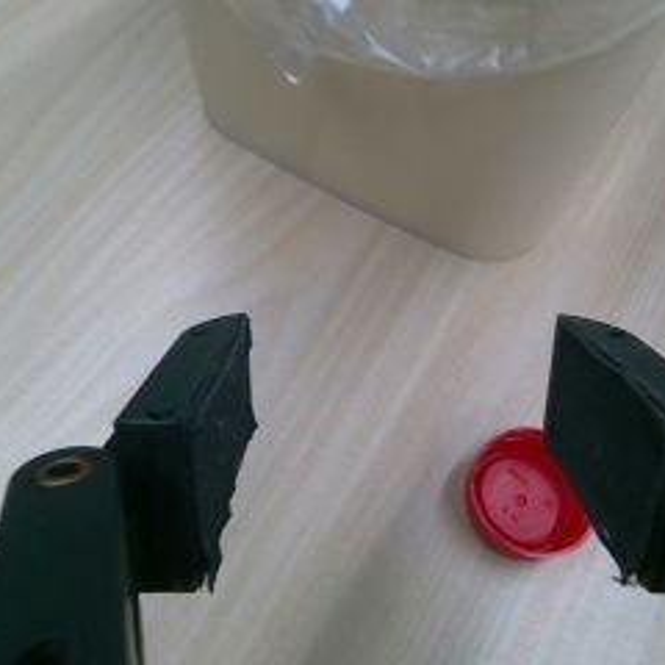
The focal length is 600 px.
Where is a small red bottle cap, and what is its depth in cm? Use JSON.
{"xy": [530, 519], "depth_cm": 15.8}
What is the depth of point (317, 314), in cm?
18.9
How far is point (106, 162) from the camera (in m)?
0.216
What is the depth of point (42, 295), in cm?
18.7
